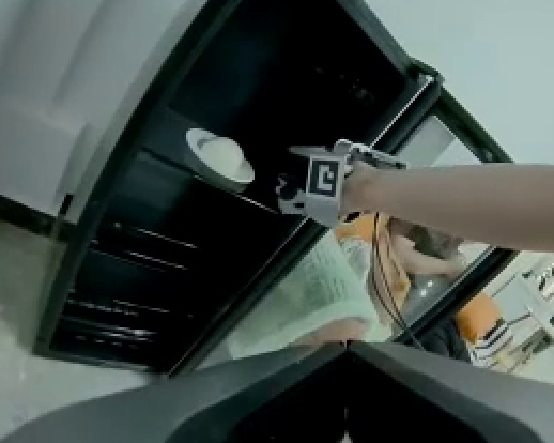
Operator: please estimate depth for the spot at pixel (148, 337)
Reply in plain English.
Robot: The spot at pixel (148, 337) appears at a camera distance of 94.2 cm.
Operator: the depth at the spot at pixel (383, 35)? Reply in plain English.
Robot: Seen from the camera, the spot at pixel (383, 35) lies at a depth of 43.9 cm.
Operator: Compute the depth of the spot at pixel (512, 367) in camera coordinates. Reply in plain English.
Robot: The depth of the spot at pixel (512, 367) is 193.0 cm.
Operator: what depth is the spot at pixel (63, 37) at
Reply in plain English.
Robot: The spot at pixel (63, 37) appears at a camera distance of 70.0 cm.
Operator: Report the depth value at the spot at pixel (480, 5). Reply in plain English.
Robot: Along the camera's viewing axis, the spot at pixel (480, 5) is 89.1 cm out.
